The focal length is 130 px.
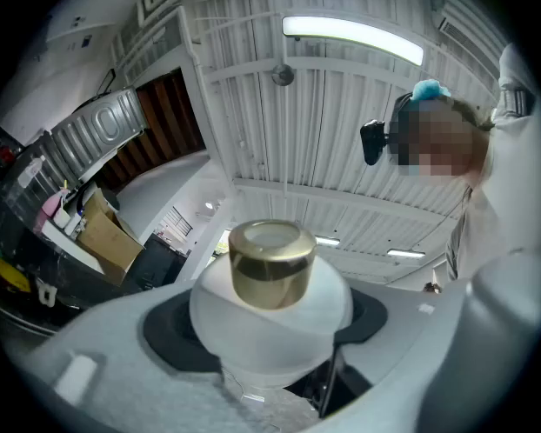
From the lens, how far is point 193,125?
5.142 feet

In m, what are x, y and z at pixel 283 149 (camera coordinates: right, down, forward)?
(0.197, -0.964, 1.764)

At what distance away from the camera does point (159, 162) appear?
5.781 ft

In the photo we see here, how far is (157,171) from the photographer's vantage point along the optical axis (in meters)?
1.92

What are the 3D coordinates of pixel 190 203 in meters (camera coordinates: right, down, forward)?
(-5.145, -0.789, 7.580)

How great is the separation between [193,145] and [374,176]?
2.88 m

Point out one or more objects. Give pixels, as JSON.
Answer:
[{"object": "white bottle", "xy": [270, 319]}, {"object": "shiny gold cap", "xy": [272, 263]}]

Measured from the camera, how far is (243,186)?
2302 millimetres

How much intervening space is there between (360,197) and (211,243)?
255.8 cm

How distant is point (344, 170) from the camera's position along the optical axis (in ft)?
5.66

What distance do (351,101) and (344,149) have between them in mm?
610

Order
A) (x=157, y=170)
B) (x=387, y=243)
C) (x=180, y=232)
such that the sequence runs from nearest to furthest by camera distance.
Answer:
(x=157, y=170), (x=387, y=243), (x=180, y=232)

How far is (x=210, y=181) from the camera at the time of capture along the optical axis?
22.406 feet

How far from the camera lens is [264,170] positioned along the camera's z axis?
2.15 metres

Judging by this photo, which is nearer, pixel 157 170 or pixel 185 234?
pixel 157 170

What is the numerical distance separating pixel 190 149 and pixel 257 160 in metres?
1.17

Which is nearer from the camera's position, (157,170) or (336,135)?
(336,135)

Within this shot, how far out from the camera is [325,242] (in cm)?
264.7
